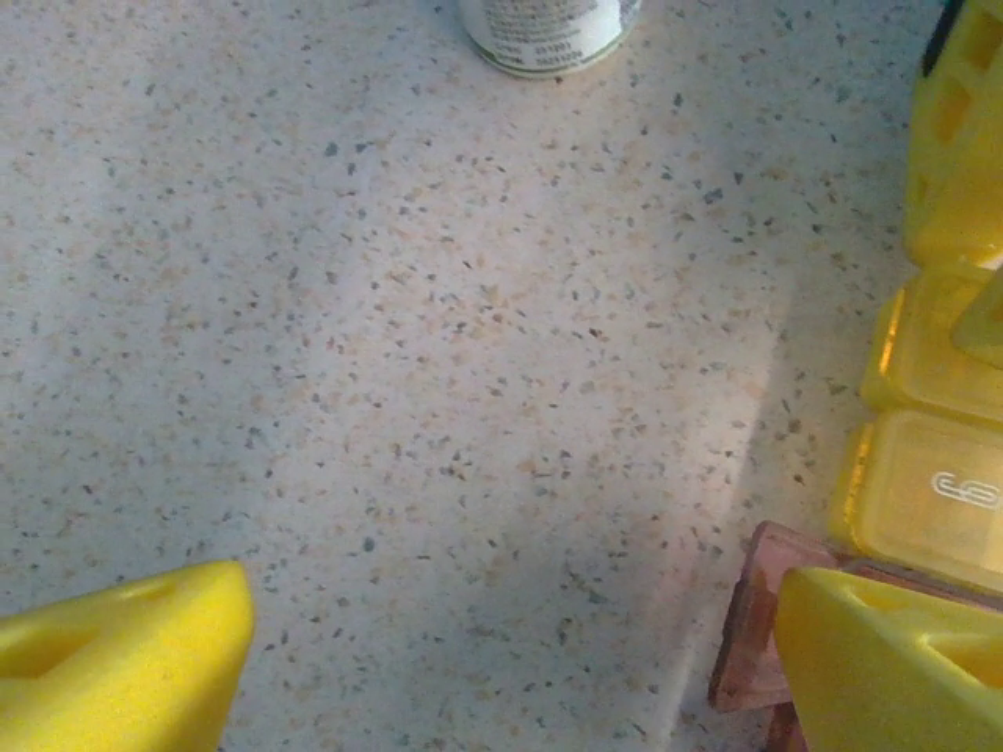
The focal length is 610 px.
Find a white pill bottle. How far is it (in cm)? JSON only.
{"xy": [549, 32], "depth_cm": 14.6}
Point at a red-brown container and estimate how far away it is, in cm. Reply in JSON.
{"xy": [756, 619], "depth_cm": 11.4}
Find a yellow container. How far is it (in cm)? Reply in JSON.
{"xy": [941, 486], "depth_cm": 10.9}
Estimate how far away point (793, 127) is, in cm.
15.0
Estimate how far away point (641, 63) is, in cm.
16.0
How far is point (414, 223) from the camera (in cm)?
16.5
